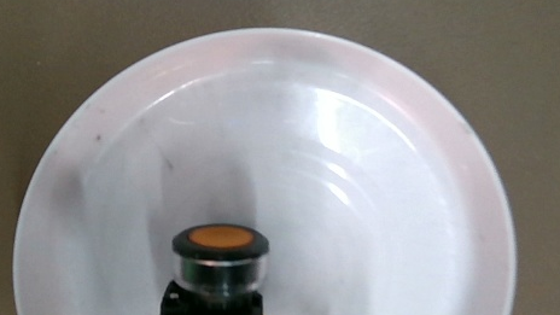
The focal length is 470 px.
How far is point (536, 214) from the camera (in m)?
0.187
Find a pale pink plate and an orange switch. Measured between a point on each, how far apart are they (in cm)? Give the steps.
Pale pink plate: pixel (419, 147), depth ≈ 16.9 cm
Orange switch: pixel (219, 313), depth ≈ 16.0 cm
Gap in the image plane ≈ 9.2 cm
Depth gap = 16.9 - 16.0 = 0.9 cm
Distance = √(gap in the image plane² + depth gap²) = √(9.2² + 0.9²) = 9.2 cm
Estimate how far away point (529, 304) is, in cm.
19.5
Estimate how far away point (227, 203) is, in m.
0.174
